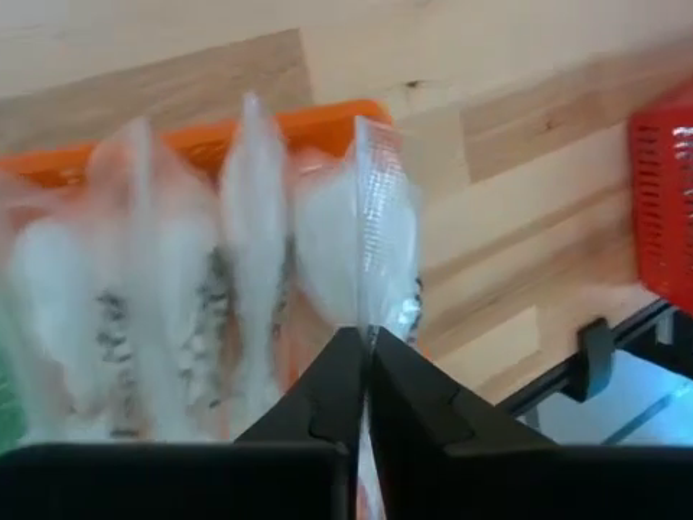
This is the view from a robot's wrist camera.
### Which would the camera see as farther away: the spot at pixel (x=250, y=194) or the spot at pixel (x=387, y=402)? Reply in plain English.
The spot at pixel (x=250, y=194) is deeper.

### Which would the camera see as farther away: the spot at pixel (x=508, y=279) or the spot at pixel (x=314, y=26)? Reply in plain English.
The spot at pixel (x=508, y=279) is deeper.

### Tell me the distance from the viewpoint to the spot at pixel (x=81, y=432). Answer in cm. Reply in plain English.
The spot at pixel (x=81, y=432) sits about 11.4 centimeters away.

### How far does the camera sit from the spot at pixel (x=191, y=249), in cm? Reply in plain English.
Its depth is about 11.1 centimeters.

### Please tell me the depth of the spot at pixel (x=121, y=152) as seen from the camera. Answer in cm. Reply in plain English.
Somewhere near 10.9 centimeters.

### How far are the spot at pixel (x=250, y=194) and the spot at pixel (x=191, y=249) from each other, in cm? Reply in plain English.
I get 2.0 centimeters.

